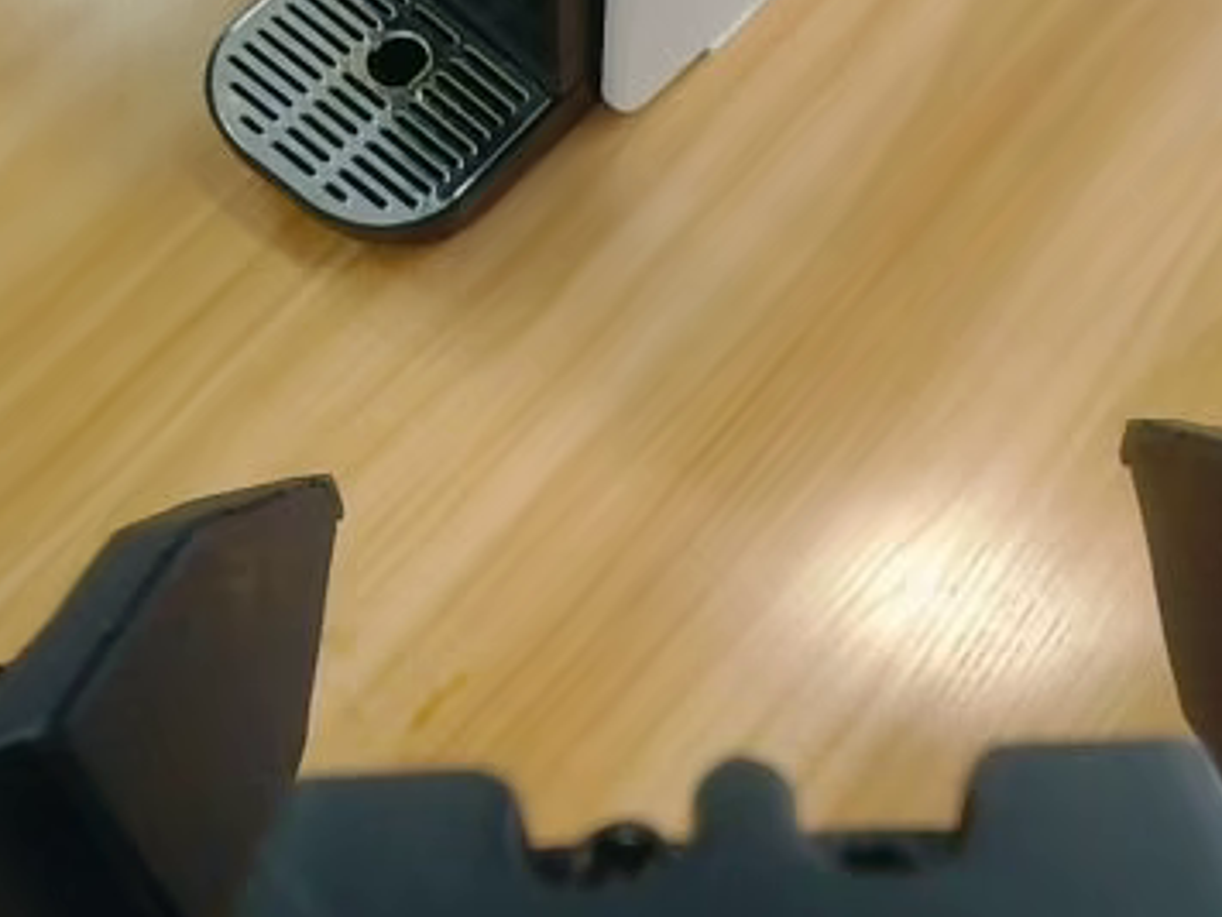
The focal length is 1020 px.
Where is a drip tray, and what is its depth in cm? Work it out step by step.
Pixel: (348, 84)
Edge pixels: (252, 9), (474, 187)
Size in the image = sqrt((474 - 252)^2 + (187 - 9)^2) = 285 px
True size: about 8.3 cm
Depth = focal length * true size / size in the image = 1020 * 8.3 / 285 = 29.7 cm
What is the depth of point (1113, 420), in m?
0.342
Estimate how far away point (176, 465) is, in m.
0.292
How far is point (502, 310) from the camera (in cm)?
31.7
